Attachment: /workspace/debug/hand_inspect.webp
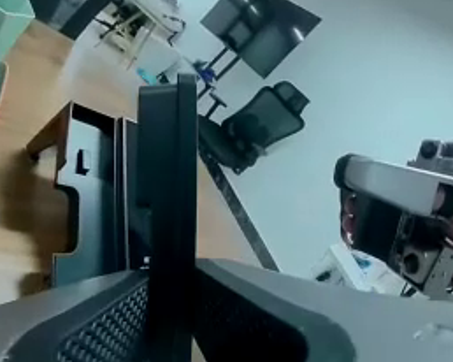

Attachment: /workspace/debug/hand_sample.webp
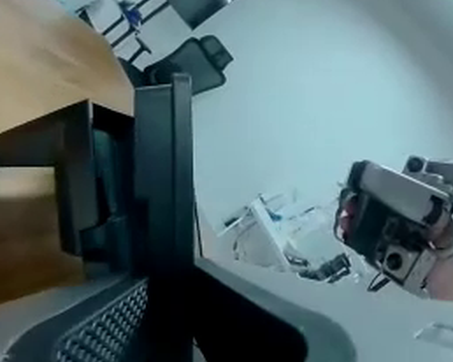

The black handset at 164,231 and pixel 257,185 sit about 7.0ft from each other.
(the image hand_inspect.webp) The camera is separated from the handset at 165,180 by 0.3ft.
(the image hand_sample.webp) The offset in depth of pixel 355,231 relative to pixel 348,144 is -6.2ft.
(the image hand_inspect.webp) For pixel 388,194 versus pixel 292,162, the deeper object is pixel 292,162.
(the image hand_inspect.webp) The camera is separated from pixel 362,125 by 6.5ft.
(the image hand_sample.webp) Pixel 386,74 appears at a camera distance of 6.7ft.
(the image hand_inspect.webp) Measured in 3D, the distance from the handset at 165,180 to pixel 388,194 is 0.5ft.
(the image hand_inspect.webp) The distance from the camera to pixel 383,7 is 6.3ft.
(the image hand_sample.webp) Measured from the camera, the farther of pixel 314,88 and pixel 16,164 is pixel 314,88.
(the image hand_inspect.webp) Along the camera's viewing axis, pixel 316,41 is 7.1ft out.
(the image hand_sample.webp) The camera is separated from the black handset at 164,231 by 0.3ft.
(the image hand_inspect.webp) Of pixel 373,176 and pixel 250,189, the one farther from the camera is pixel 250,189.
